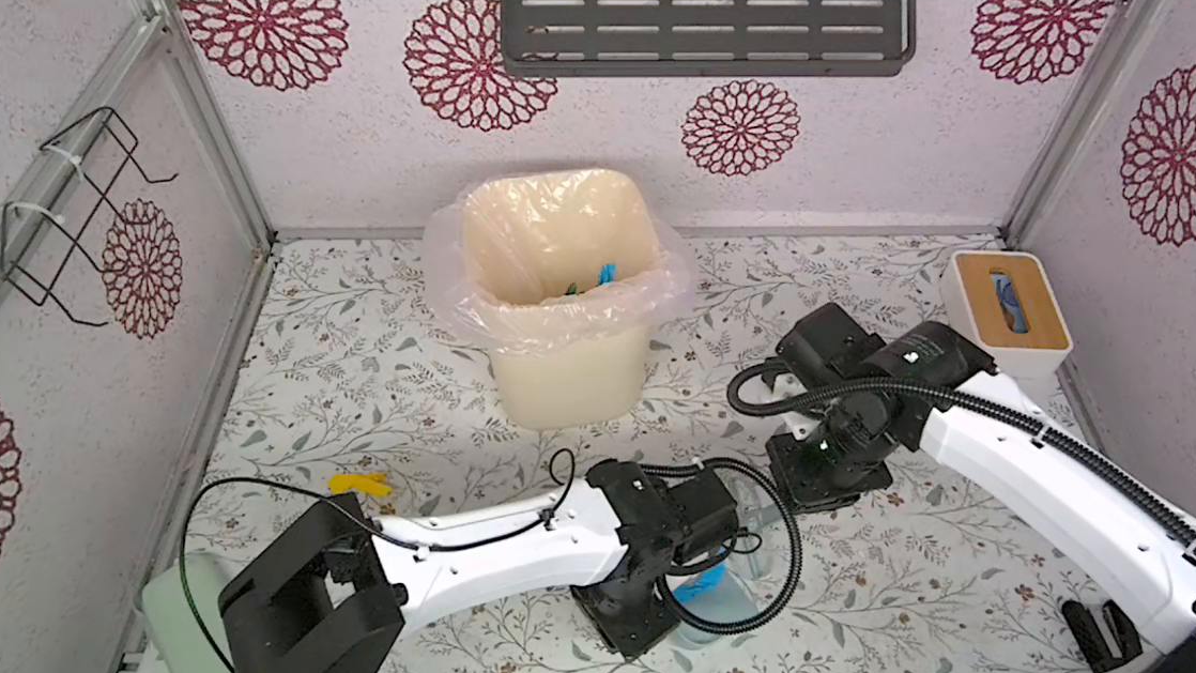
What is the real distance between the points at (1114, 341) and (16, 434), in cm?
128.5
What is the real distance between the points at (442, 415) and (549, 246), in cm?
27.0
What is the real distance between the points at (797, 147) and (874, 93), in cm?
12.9
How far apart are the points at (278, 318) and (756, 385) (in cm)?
67.7
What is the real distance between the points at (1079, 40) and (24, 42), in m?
1.213
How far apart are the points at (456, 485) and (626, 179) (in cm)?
42.2
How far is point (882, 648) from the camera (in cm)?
85.1
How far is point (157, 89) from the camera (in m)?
1.021
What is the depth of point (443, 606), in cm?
49.7
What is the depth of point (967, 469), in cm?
52.9
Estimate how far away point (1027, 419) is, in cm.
51.0
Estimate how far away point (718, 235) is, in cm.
125.3
